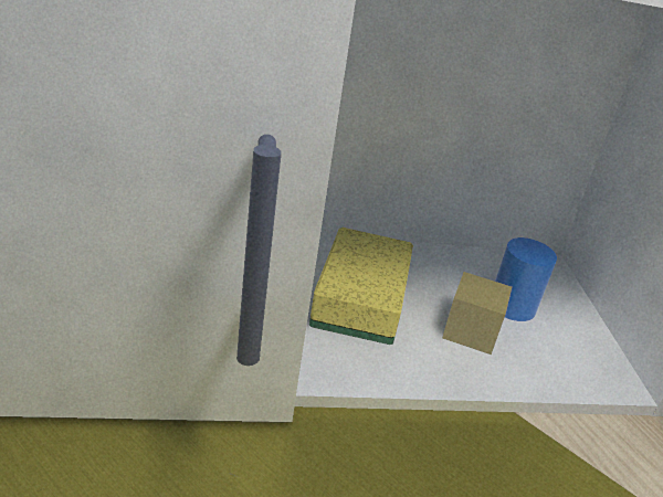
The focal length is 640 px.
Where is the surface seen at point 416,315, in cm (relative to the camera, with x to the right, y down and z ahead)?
(6.3, 5.0, 47.3)

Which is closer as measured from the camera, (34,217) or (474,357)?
(34,217)

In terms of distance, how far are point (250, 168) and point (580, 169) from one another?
1.137ft

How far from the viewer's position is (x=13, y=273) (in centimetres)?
31.5

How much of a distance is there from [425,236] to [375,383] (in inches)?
7.36

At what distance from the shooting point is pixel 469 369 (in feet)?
1.41

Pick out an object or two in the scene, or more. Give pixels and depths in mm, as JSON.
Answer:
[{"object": "cylinder", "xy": [525, 276], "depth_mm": 462}, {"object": "cube", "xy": [477, 313], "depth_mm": 434}, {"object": "sponge", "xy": [362, 286], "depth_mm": 442}]

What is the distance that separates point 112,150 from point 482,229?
357mm

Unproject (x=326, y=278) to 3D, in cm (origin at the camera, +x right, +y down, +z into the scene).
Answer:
(-0.3, 2.1, 44.4)

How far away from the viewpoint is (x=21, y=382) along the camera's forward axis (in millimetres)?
352

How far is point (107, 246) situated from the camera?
0.31 m

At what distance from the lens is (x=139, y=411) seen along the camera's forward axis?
1.212ft

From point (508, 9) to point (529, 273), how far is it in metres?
0.19

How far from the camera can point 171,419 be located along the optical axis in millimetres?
375

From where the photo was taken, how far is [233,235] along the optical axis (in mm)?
310

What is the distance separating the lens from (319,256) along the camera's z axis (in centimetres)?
52.2
